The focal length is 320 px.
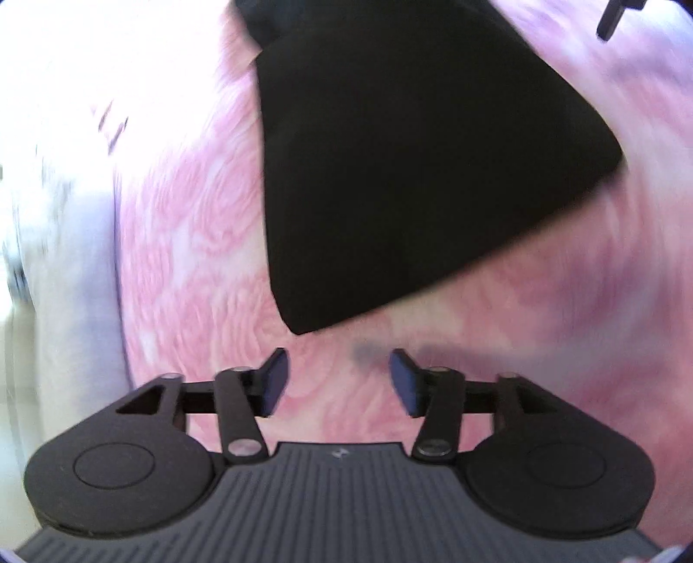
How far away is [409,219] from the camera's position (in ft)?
0.615

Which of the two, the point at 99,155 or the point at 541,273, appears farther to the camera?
the point at 99,155

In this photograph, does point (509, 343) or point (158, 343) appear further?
point (158, 343)

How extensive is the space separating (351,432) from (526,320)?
132 millimetres

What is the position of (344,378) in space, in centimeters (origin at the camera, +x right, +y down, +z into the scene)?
(-0.2, 6.1, 20.8)

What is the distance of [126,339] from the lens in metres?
0.401

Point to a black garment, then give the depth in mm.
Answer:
[415,165], 187 mm

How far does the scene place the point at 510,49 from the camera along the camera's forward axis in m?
0.151

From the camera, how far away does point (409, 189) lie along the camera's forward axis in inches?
7.42

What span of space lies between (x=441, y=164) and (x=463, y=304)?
0.084 metres

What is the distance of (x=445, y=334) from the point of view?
176 millimetres

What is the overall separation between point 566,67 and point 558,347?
0.575 feet

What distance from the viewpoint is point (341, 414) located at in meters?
0.206

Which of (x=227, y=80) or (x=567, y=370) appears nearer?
(x=567, y=370)

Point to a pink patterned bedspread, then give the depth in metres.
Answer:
[195,242], 0.325 metres

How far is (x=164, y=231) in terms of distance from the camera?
37.8 centimetres

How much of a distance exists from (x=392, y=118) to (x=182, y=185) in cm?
29.9

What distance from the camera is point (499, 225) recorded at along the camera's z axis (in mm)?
158

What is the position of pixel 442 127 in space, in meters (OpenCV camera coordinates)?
(0.060, -0.100, 0.177)
